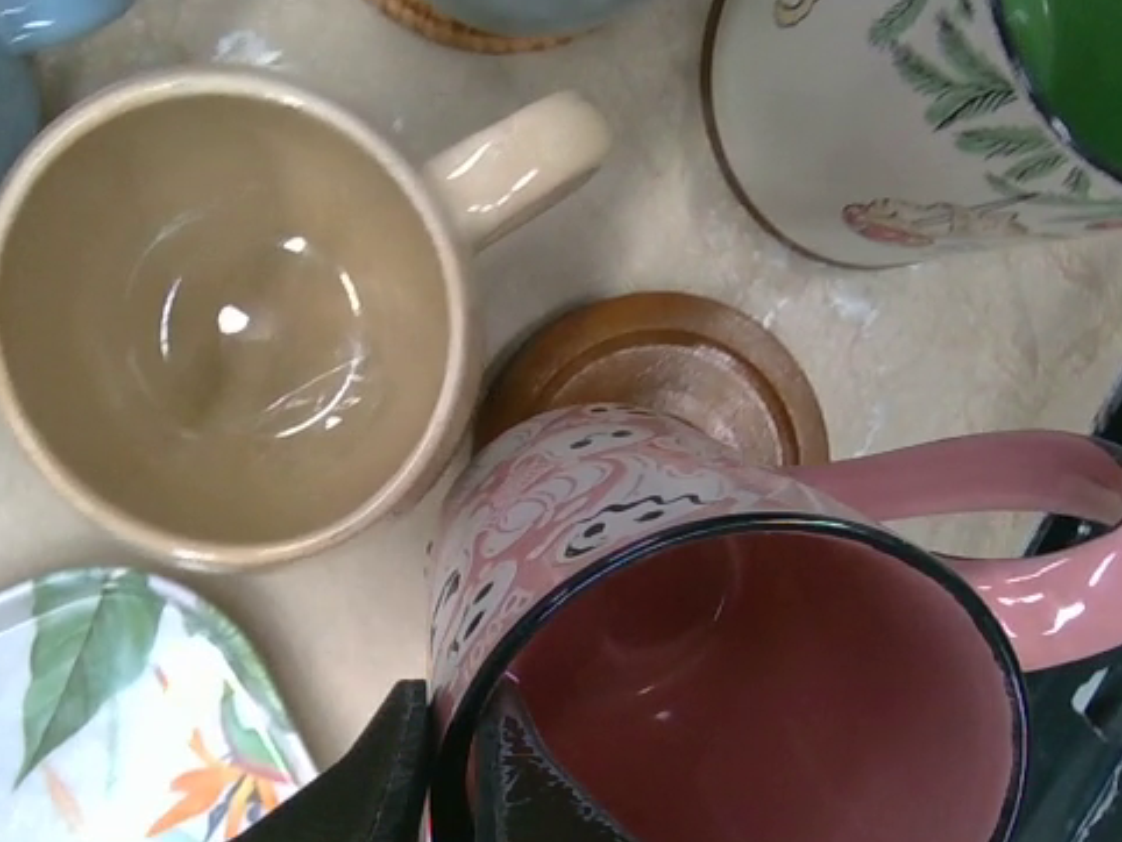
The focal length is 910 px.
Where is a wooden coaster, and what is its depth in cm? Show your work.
Position in the image: (666, 352)
Opposite edges: (507, 364), (809, 384)
Size in pixels = √((809 - 507)² + (384 - 364)²) = 303 px
True size ≈ 9.0 cm
Depth = focal length × true size / size in pixels = 910 × 9.0 / 303 = 27.0 cm
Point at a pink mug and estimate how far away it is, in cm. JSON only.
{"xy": [780, 689], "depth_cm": 18.3}
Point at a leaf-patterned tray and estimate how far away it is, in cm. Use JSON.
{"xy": [91, 715], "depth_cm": 25.8}
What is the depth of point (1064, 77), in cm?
24.7
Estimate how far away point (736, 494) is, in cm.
12.2
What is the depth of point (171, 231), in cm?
20.3
